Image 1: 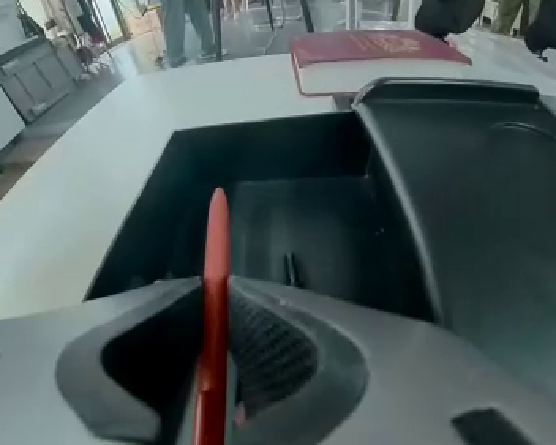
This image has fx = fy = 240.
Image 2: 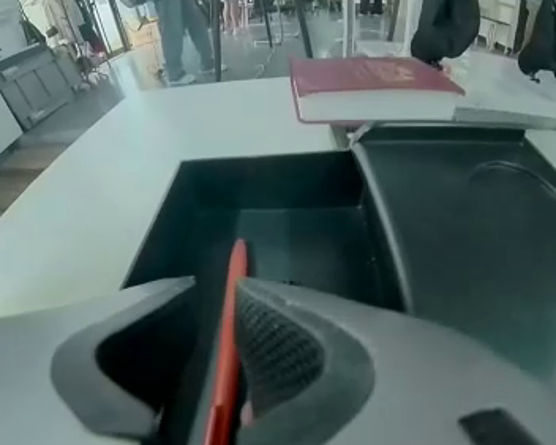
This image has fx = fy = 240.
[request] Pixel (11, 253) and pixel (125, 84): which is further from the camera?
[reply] Pixel (125, 84)
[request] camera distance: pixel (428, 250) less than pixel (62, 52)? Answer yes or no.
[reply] Yes
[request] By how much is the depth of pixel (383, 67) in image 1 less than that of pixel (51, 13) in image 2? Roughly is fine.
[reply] 108 centimetres
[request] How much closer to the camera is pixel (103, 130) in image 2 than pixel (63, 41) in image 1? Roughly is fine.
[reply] 114 centimetres
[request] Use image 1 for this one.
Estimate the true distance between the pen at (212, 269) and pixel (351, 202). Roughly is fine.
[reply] About 10 centimetres
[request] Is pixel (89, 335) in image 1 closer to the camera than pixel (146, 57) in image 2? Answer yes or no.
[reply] Yes
